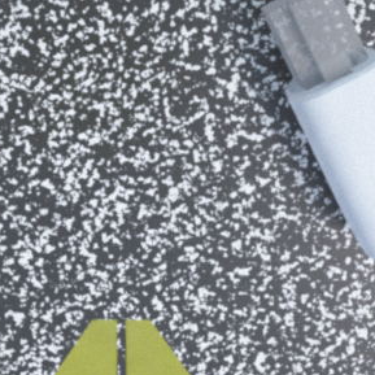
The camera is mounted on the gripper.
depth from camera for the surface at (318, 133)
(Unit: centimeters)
approx. 14.6 centimeters
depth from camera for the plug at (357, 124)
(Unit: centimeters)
approx. 14.4 centimeters
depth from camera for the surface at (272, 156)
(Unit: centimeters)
approx. 16.0 centimeters
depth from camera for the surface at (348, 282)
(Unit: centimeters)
approx. 17.0 centimeters
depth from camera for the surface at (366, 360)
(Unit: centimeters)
approx. 17.7 centimeters
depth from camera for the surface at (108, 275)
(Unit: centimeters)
approx. 16.4 centimeters
